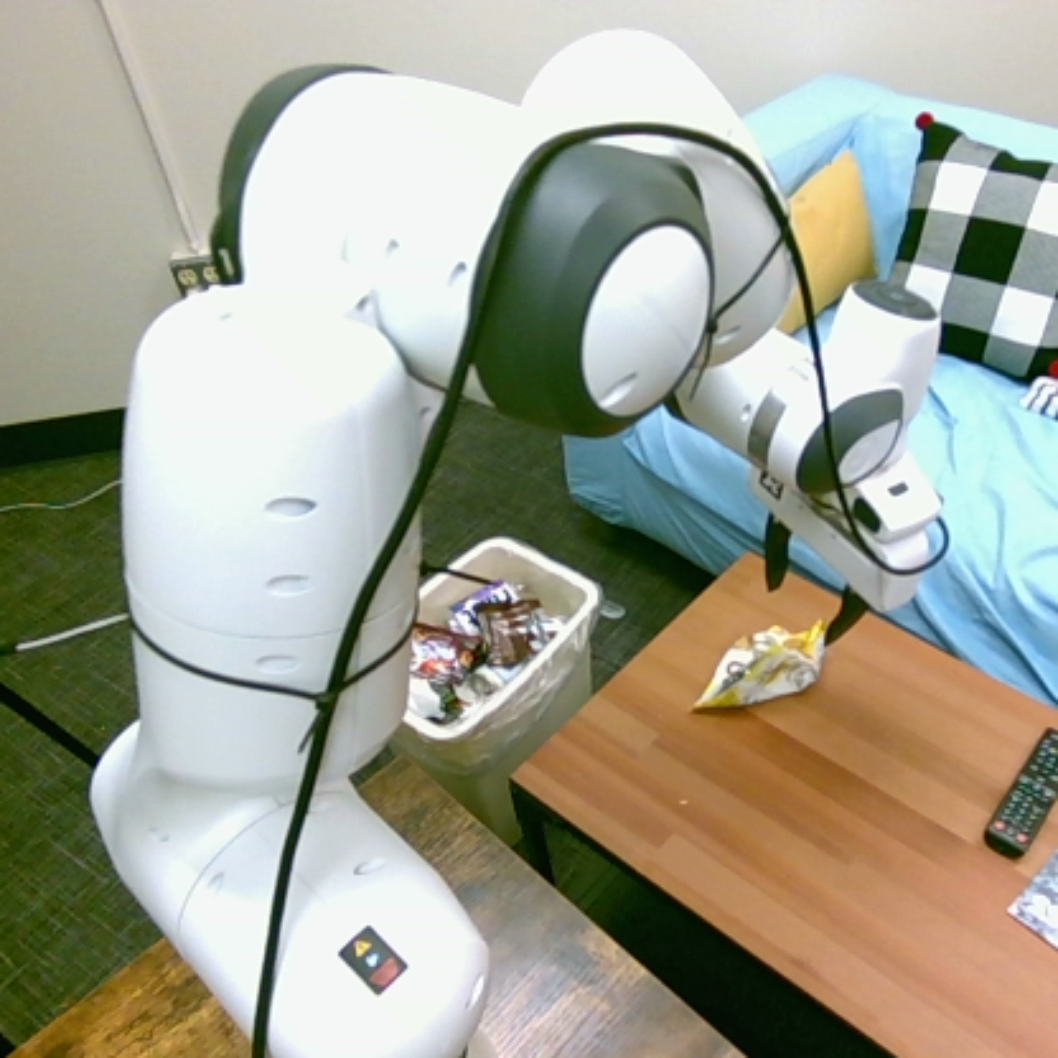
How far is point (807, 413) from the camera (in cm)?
70.3
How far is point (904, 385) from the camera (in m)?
0.752
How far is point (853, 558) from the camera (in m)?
0.872
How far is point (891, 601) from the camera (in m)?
0.852
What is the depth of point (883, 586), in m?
0.847
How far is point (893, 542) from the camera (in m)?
0.822
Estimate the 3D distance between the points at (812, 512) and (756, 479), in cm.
7.9
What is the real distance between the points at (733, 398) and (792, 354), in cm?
5.3
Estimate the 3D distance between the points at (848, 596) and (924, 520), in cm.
11.8
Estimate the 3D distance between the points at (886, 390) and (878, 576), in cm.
18.1
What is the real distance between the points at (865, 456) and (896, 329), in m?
0.093
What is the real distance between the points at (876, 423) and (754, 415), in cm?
8.7
